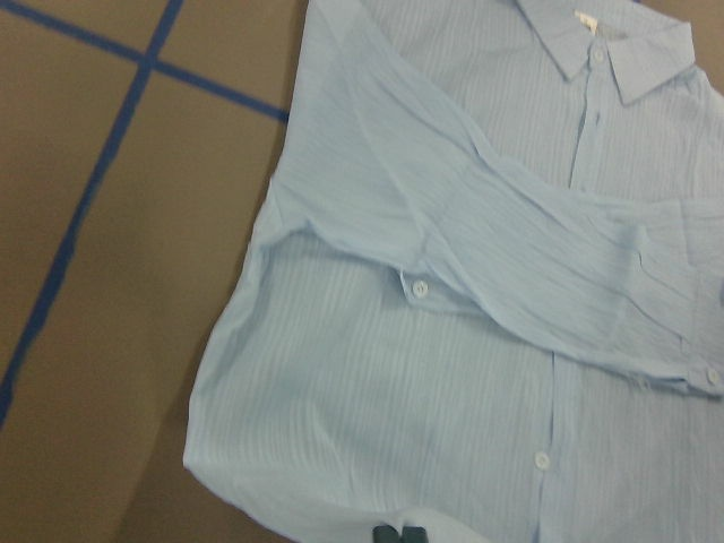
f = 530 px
The point at (567, 310) — depth?
A: 21 cm
B: 42 cm
B: 42 cm
I'm checking: the point at (381, 123) further than 18 cm from the camera?
A: Yes
B: No
A: Yes
The shirt seen at (453, 284) is how far from the camera?
A: 75 cm
B: 39 cm
C: 20 cm
D: 10 cm
B: 39 cm
Can you tell me which is farther away, the point at (672, 53) or the point at (351, 488)?
A: the point at (672, 53)
B: the point at (351, 488)
A: the point at (672, 53)
Measure the straight-line distance from the shirt seen at (453, 284) to the point at (381, 123).
A: 21 cm
B: 13 cm
B: 13 cm
